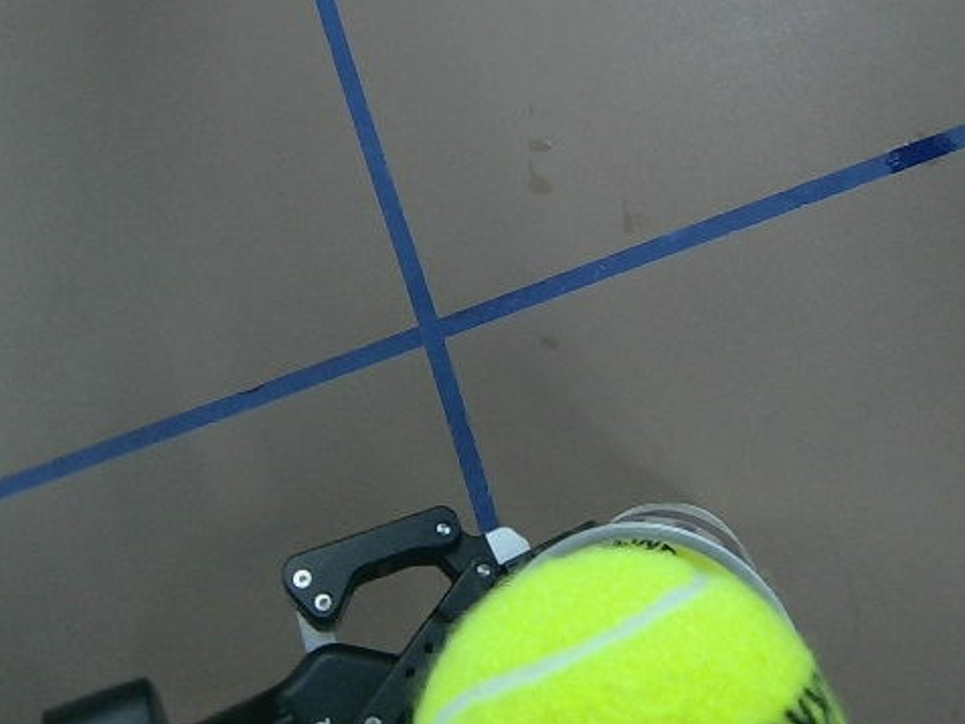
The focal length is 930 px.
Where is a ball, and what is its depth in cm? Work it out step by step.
Position in the image: (613, 656)
Opposite edges: (440, 656), (812, 656)
Size in pixels = 812 - 440 = 372 px
True size ≈ 5.9 cm
Depth = focal length × true size / size in pixels = 930 × 5.9 / 372 = 14.8 cm
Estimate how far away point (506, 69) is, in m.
0.470
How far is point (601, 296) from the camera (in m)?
0.440
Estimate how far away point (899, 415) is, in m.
0.406
